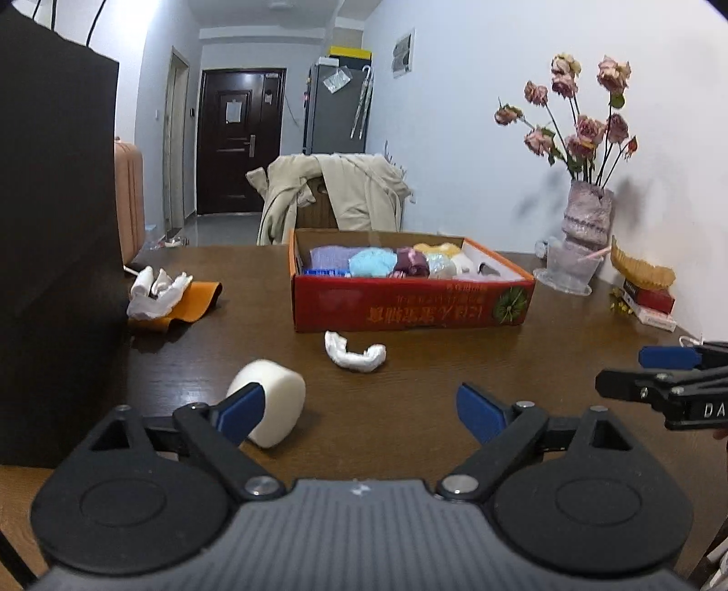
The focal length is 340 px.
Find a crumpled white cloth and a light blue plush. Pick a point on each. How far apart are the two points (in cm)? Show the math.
Crumpled white cloth: at (354, 358), depth ≈ 32.5 cm
Light blue plush: at (373, 263), depth ≈ 46.4 cm
Offset in the image plane ≈ 11.1 cm
Depth offset = 46.4 - 32.5 = 13.9 cm
Distance = √(offset in the image plane² + depth offset²) = √(11.1² + 13.9²) = 17.8 cm
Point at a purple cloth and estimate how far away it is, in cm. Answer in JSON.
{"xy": [328, 255], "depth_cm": 53.6}
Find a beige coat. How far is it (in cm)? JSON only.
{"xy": [337, 195], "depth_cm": 117.1}
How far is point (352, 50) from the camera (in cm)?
254.7
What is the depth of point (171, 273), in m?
0.51
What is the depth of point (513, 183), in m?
1.11
